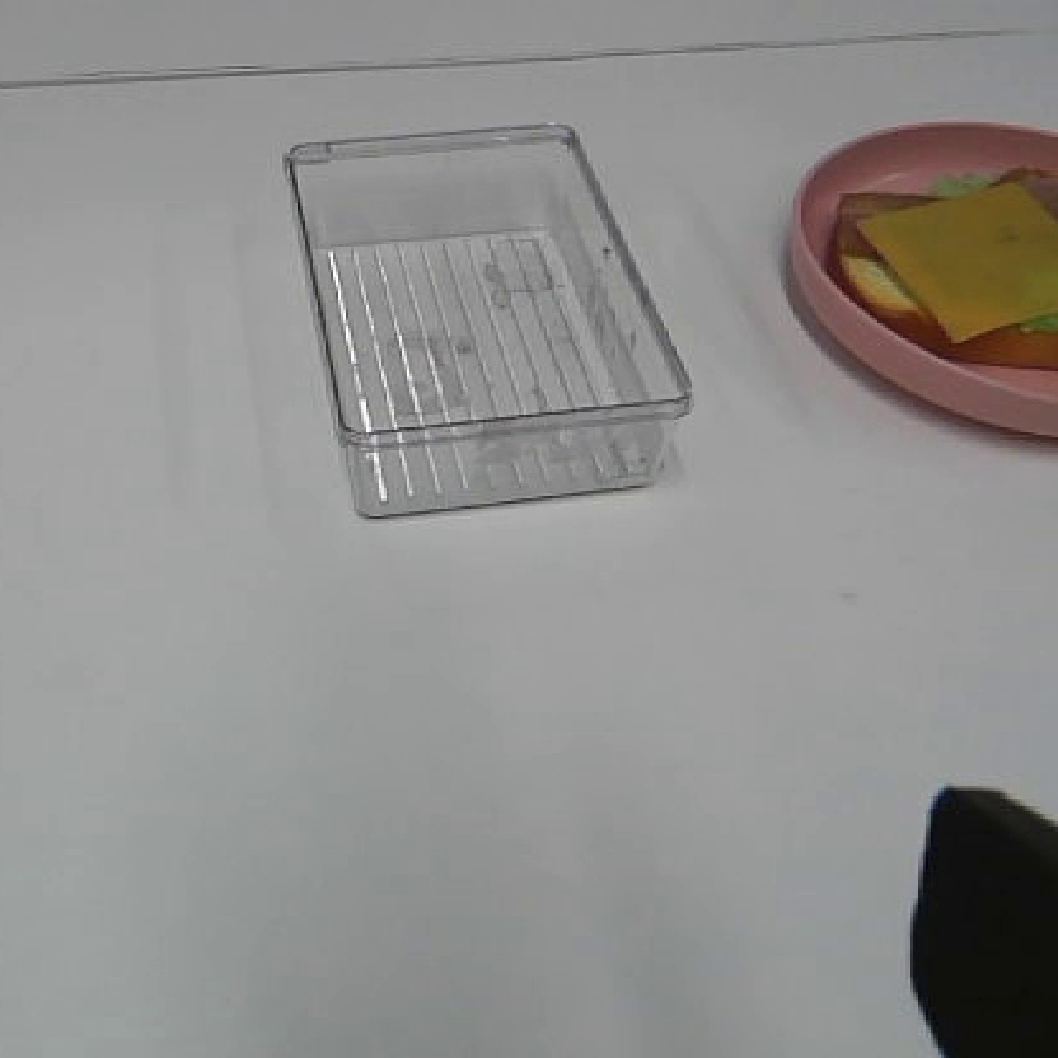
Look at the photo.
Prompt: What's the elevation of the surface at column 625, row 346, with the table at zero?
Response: about 2.0 cm

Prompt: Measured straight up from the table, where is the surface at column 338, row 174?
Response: about 3.5 cm

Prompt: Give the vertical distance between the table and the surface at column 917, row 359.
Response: about 2.5 cm

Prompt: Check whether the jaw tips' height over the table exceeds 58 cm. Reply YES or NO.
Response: NO

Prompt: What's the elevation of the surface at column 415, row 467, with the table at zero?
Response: about 2.0 cm

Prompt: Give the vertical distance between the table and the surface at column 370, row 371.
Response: about 0.0 cm

